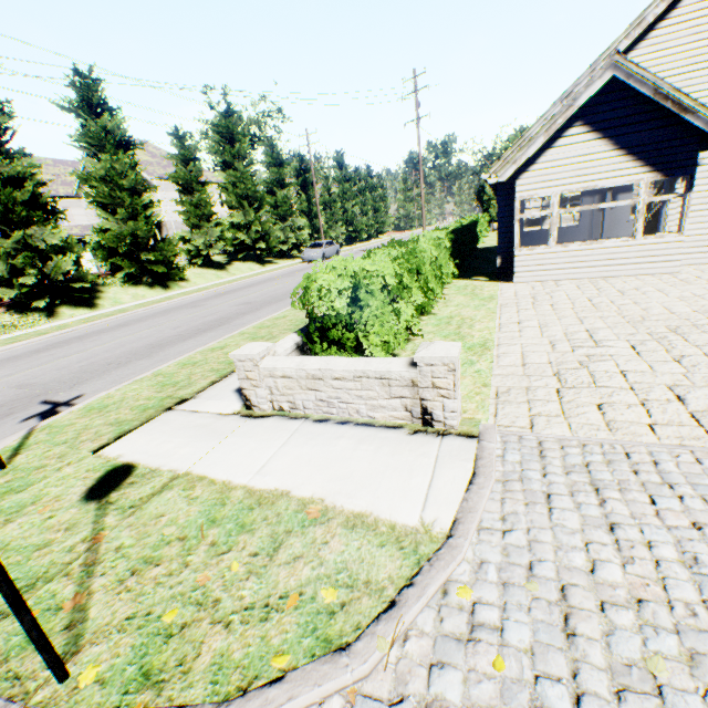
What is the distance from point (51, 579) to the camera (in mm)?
2719

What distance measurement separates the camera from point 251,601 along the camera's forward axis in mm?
2338

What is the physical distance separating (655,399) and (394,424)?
3.04m

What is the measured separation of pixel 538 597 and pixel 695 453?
2.32m

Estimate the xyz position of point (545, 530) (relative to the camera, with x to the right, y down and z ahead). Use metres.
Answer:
(1.41, 1.30, 2.60)

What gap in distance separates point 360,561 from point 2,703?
2122 millimetres

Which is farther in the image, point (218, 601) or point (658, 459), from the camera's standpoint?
point (658, 459)

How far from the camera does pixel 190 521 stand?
3.10 meters

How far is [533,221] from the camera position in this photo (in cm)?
3694

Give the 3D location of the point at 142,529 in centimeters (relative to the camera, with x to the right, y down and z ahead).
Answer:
(-185, 153, 309)

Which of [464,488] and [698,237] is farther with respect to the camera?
[698,237]

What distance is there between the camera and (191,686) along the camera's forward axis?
1926 millimetres

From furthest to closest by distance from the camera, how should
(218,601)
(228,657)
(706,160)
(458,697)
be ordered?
(706,160)
(218,601)
(228,657)
(458,697)

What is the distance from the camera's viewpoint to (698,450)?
3238 mm

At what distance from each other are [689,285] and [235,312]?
13.2 metres

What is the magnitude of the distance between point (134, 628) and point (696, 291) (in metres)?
11.2

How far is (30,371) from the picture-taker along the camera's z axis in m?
8.95

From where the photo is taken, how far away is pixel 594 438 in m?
3.58

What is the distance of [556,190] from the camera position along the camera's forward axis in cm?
1009

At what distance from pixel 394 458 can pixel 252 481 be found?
4.68 ft

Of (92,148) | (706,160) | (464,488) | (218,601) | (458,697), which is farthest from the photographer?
(92,148)

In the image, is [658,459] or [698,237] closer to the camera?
[658,459]

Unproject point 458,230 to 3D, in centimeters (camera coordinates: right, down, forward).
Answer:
(443, -522, 1499)
